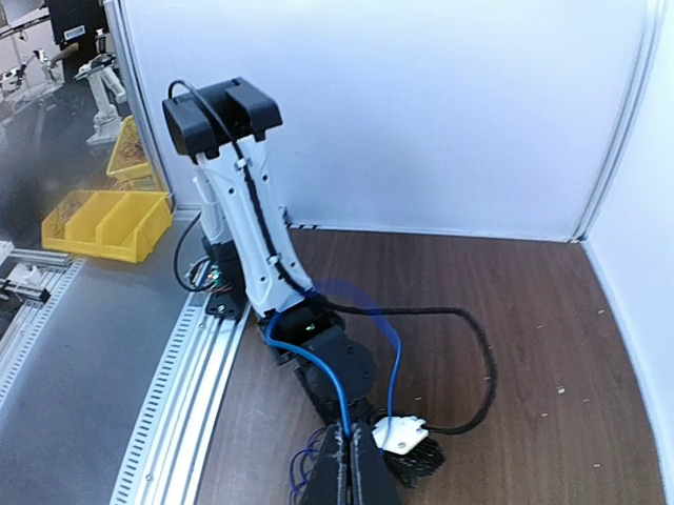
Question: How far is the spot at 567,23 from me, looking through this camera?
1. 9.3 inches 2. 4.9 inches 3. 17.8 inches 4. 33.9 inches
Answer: 3

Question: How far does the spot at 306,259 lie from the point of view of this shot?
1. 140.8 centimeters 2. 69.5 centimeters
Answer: 2

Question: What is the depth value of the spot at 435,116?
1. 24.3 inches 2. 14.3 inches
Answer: 1

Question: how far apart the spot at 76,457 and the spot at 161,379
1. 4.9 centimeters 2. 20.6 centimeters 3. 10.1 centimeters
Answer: 2

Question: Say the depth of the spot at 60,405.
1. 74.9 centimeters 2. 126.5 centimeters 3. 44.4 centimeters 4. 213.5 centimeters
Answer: 3

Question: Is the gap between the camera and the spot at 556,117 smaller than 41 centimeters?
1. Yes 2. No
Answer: 2

